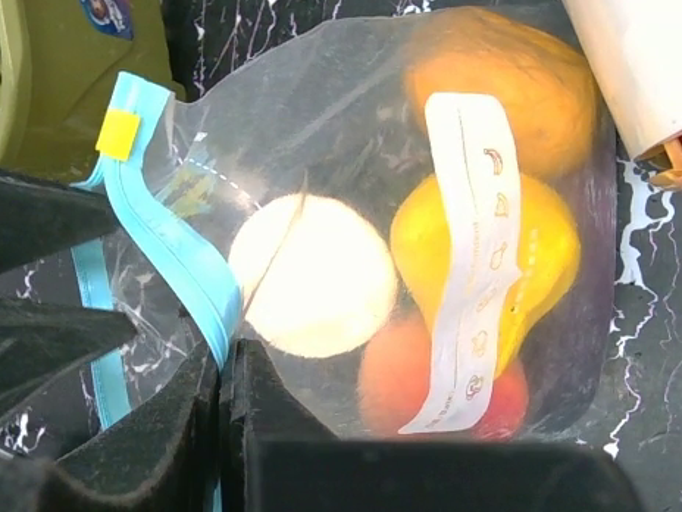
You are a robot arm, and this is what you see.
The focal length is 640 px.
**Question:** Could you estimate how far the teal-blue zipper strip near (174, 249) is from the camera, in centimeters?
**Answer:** The camera is 16.4cm from the teal-blue zipper strip near (174, 249).

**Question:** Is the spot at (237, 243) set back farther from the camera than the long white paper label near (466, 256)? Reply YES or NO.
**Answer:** NO

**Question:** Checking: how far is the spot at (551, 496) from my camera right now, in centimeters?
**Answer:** Roughly 3.3cm from the viewpoint.

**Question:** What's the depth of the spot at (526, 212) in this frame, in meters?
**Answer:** Around 0.245m.

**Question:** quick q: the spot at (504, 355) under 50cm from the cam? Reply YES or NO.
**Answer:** YES

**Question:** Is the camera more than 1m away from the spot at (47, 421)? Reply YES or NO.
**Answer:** NO

